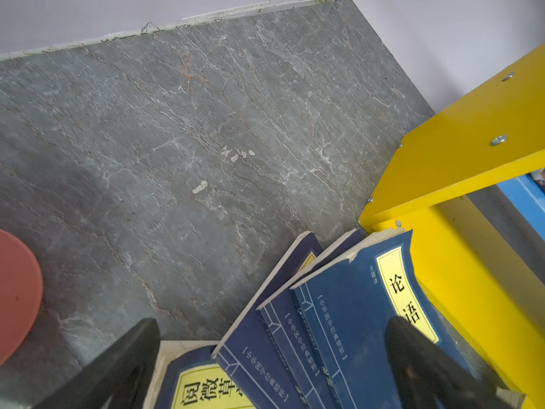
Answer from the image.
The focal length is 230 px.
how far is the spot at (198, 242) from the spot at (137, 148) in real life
3.8 inches.
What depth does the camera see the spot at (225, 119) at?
9.9 inches.
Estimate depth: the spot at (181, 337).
6.9 inches.
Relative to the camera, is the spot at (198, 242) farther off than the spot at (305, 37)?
No.
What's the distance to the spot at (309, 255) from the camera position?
8.7 inches.
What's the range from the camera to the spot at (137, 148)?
8.0 inches.
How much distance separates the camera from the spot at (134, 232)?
7.2 inches.
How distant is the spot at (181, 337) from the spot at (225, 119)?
7.8 inches.
